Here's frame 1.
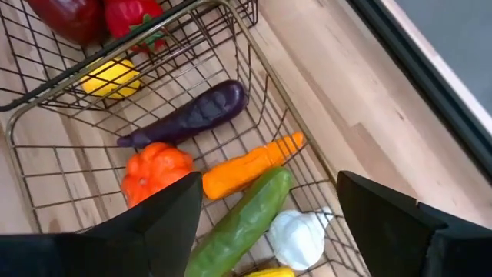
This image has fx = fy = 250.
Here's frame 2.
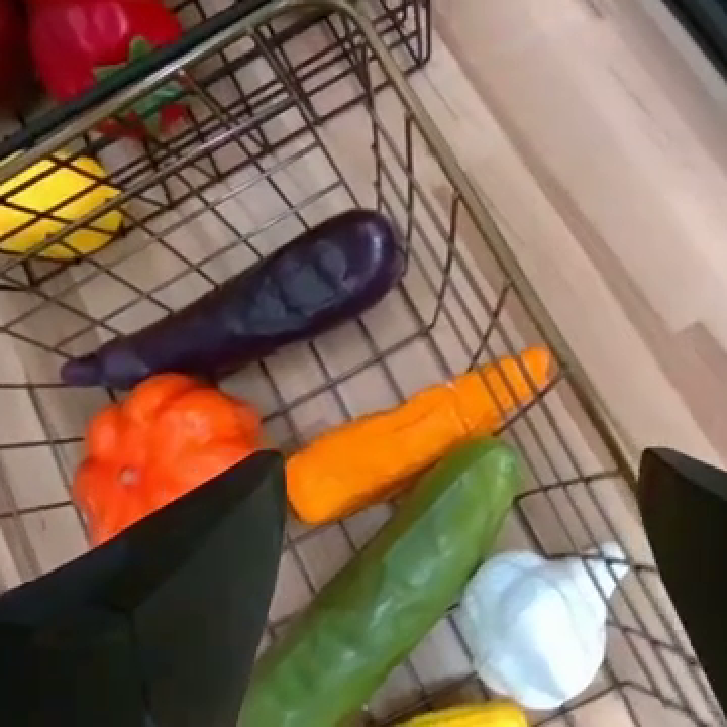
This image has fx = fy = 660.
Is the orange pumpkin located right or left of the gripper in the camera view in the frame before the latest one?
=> Left
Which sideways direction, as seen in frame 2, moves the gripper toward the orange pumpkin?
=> Left
